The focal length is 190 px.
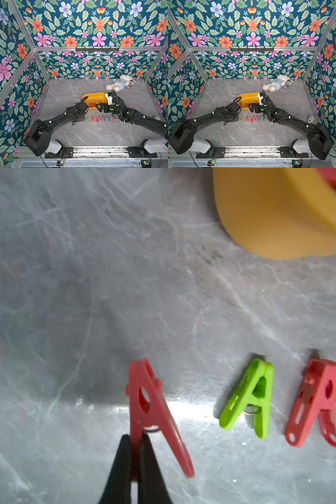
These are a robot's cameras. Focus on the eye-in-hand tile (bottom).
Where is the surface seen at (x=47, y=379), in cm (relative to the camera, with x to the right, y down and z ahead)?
(-8.4, 2.8, 12.0)

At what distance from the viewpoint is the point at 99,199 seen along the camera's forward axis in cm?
11.0

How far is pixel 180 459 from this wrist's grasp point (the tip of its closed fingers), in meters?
0.025

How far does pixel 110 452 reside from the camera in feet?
0.437

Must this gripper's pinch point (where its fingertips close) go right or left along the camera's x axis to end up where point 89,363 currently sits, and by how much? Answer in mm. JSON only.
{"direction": "left", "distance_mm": 39}

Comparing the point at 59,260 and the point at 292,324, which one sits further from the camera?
the point at 292,324

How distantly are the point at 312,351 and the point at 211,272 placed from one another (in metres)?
0.084

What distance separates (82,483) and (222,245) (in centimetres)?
18.6

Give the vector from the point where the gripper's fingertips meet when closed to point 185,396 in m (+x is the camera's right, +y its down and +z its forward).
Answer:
(0.026, -0.011, 0.041)

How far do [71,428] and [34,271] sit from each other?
106 mm

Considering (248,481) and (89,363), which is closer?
(89,363)

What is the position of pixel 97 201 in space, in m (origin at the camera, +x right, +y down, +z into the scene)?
(-0.044, -0.077, 0.110)

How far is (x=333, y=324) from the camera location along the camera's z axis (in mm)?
142

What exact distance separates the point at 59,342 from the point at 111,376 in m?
0.042

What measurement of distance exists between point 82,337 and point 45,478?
0.352 feet

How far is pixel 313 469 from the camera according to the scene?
156 millimetres

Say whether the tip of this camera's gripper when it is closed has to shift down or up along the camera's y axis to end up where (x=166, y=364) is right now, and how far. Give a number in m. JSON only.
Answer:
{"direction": "up", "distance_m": 0.032}

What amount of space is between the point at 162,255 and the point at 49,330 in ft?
0.287

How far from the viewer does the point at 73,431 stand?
0.418 ft

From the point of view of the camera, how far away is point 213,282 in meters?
0.127

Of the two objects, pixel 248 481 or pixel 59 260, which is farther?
pixel 248 481

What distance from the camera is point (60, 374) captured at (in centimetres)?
12.1

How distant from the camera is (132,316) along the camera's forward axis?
0.123 metres

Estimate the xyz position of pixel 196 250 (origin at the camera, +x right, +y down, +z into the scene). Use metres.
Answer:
(0.017, -0.051, 0.123)

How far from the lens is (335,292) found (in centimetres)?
13.9
